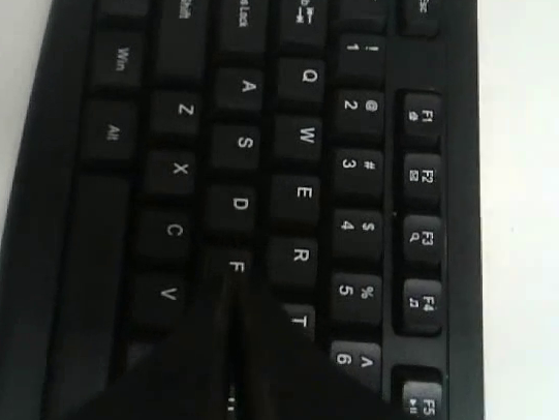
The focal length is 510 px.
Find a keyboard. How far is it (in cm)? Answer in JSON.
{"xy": [264, 124], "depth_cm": 15.8}
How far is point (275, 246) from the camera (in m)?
0.149
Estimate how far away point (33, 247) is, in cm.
15.1
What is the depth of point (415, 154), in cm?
15.4
